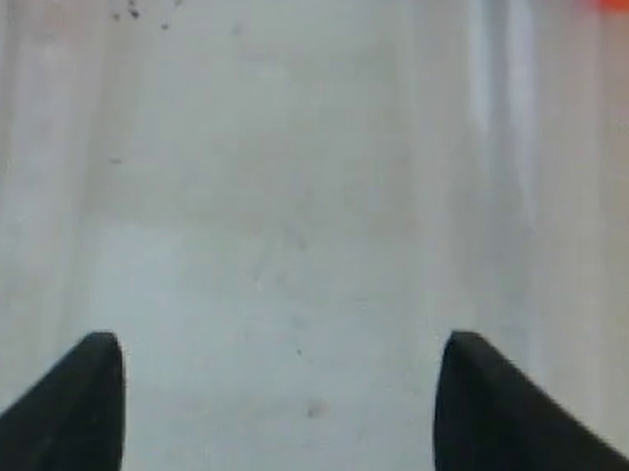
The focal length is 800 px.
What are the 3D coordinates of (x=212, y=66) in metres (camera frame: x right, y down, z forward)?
(-0.019, -0.032, 0.147)

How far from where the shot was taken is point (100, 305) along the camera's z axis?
16.3 cm

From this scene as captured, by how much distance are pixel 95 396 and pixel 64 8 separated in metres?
0.079

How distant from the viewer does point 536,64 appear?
145 millimetres

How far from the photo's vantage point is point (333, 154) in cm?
15.1

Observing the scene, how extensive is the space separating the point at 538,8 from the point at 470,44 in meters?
0.013

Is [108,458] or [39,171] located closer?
[108,458]

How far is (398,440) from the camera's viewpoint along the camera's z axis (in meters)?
0.168

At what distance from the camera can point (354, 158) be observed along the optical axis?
0.497ft

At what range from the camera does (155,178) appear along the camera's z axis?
0.506 ft

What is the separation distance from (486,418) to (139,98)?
0.288 ft

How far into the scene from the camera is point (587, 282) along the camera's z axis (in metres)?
0.157

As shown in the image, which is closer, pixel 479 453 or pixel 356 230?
pixel 479 453

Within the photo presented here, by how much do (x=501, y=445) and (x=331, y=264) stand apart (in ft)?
0.222

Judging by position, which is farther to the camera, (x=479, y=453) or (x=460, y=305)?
(x=460, y=305)

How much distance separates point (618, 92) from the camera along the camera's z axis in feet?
0.479

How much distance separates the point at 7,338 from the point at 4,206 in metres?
0.028

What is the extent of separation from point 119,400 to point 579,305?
0.298 feet

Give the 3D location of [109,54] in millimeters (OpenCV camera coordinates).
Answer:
(-38, -34, 147)

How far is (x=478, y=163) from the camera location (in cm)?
15.1

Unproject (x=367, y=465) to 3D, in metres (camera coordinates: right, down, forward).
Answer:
(0.011, 0.047, 0.170)
